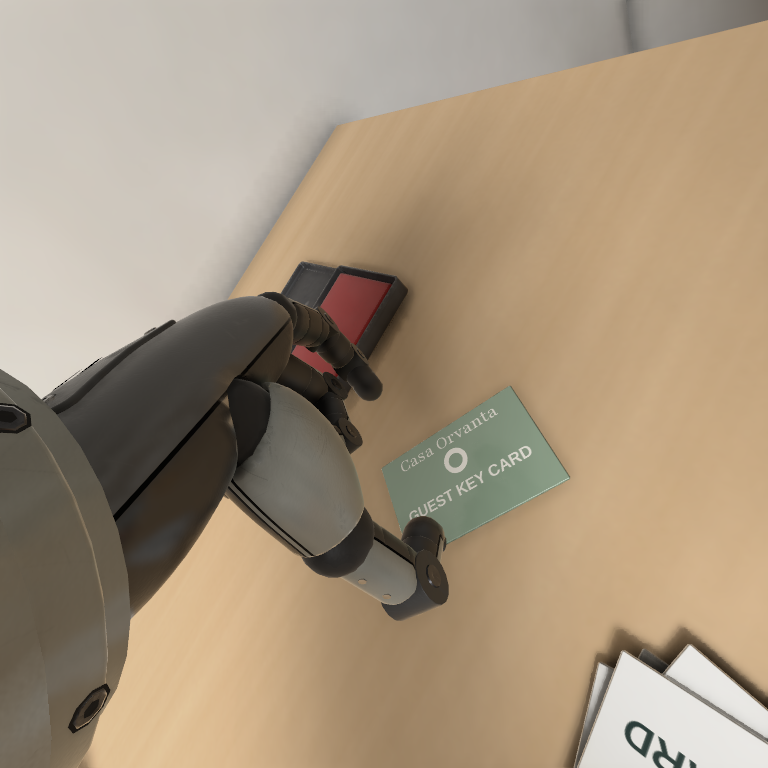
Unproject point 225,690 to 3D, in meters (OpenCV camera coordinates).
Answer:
(-0.092, 0.178, 0.231)

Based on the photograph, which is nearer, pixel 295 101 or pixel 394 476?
pixel 394 476

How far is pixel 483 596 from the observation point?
0.170 m

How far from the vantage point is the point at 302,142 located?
45.5 centimetres

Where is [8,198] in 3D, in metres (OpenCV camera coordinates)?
(-0.304, -0.150, 0.321)

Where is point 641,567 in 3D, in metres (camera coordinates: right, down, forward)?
(0.093, 0.066, 0.143)

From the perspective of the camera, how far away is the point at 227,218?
43.0cm

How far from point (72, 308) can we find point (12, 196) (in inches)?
3.75

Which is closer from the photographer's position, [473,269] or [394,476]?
[394,476]

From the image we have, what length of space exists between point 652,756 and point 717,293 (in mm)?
166

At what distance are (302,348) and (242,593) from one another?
17.0 centimetres

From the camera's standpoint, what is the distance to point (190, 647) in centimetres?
26.2

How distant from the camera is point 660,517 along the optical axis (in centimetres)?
14.5

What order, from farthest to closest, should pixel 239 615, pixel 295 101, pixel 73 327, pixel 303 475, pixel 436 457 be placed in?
pixel 295 101 → pixel 73 327 → pixel 239 615 → pixel 436 457 → pixel 303 475

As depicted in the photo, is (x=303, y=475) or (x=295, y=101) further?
(x=295, y=101)

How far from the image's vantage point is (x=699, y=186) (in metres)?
0.186

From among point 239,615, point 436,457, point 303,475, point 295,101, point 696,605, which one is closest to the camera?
point 303,475

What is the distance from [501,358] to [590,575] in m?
0.107

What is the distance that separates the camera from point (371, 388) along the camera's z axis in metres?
0.165

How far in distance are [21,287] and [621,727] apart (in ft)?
1.588

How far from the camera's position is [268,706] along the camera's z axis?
0.689ft

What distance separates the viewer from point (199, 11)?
36.0cm

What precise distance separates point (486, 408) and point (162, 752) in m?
0.284
